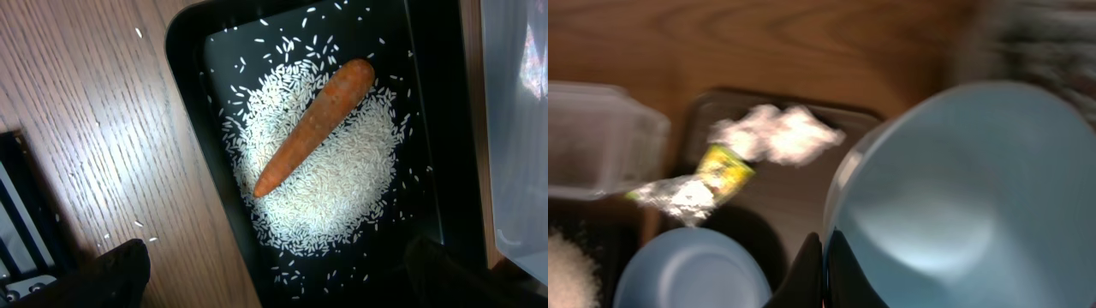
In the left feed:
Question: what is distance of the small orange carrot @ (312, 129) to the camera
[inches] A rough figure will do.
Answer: 8 in

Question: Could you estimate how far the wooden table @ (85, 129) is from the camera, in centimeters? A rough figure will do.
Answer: 21 cm

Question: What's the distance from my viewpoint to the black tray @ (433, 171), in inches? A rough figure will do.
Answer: 10 in

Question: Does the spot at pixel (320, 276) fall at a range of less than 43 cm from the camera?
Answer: yes

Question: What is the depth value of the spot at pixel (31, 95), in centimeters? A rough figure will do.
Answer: 20 cm

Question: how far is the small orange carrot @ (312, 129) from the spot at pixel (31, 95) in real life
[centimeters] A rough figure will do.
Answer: 20 cm

